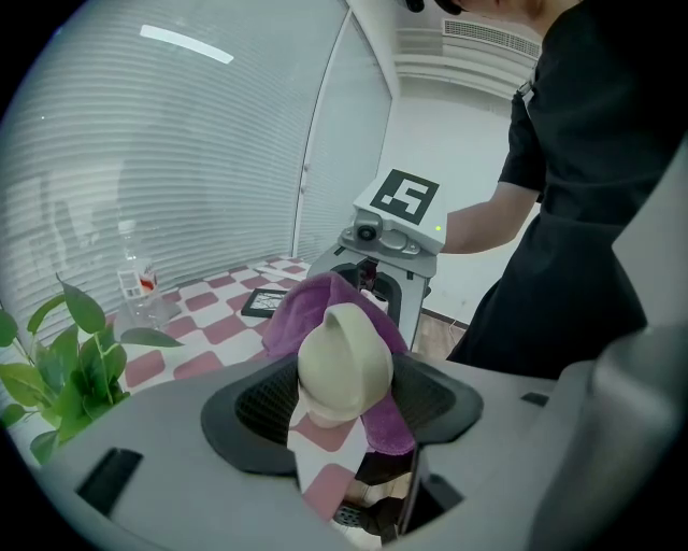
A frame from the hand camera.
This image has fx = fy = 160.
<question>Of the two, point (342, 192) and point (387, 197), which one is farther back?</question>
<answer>point (342, 192)</answer>
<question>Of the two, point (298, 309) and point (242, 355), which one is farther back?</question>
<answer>point (242, 355)</answer>
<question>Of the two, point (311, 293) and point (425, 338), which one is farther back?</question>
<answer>point (425, 338)</answer>
